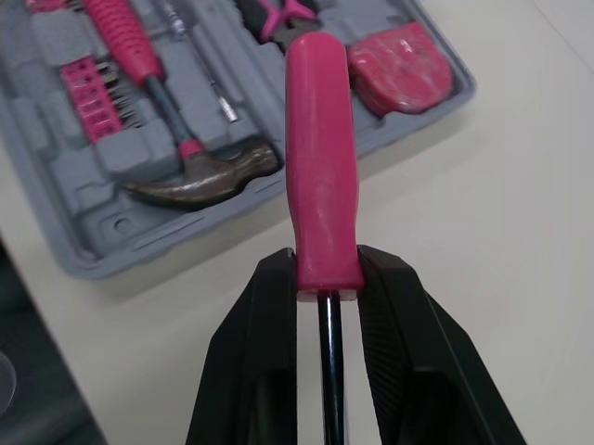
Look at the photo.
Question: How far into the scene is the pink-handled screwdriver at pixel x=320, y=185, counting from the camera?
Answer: 0.093 m

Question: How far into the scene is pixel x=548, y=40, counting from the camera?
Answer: 0.275 m

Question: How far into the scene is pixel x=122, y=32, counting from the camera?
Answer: 0.186 m

